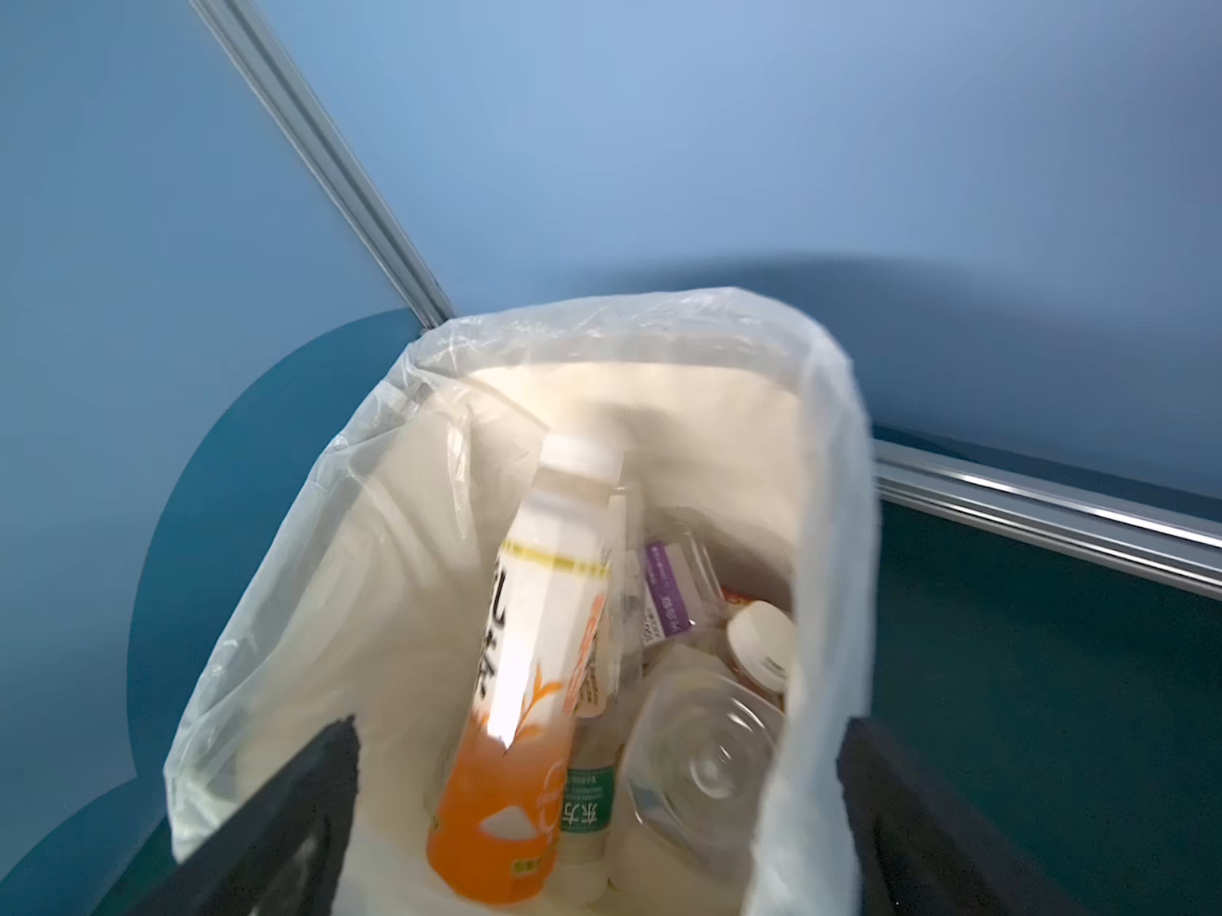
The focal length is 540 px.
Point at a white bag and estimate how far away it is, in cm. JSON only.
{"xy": [355, 630], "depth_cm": 27.7}
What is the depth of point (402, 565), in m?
0.297
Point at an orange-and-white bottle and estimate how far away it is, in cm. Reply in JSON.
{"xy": [493, 840], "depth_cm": 23.7}
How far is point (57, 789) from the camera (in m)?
0.512
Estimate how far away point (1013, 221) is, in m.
0.275
